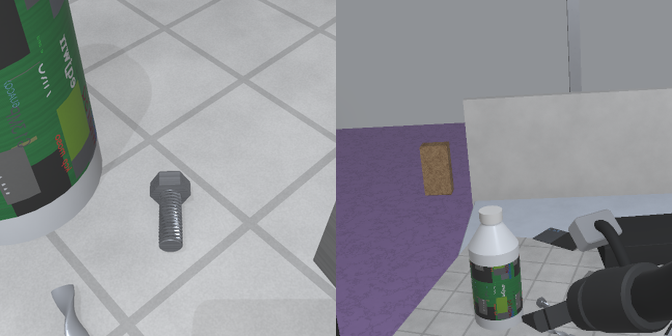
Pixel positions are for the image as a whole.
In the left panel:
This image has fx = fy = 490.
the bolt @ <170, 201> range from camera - 0.166m
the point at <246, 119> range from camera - 0.202m
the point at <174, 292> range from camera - 0.155m
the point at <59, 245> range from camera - 0.167m
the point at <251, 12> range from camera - 0.252m
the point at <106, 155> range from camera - 0.192m
